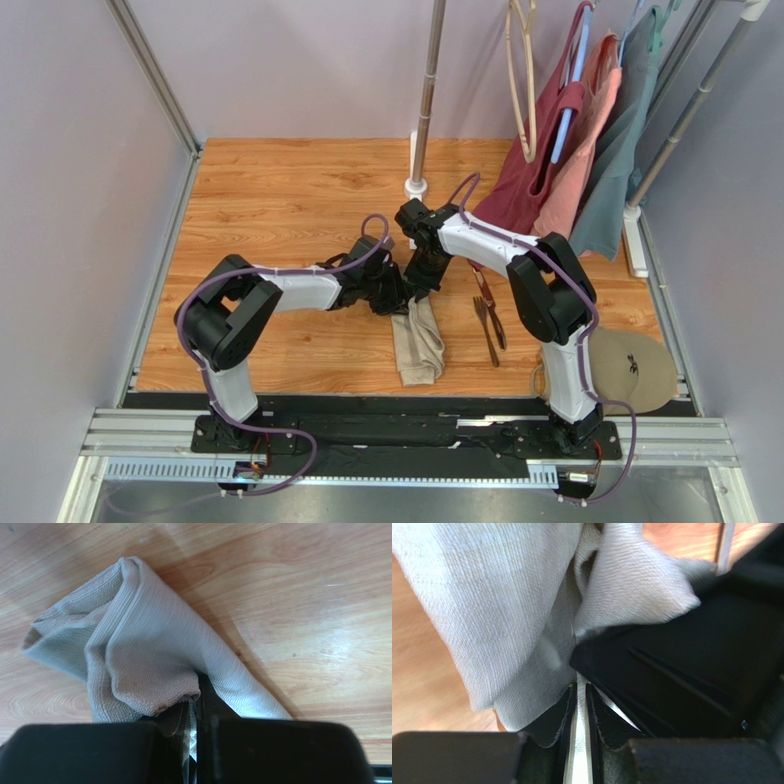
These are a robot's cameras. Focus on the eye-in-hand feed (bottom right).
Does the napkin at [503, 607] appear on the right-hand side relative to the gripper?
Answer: No
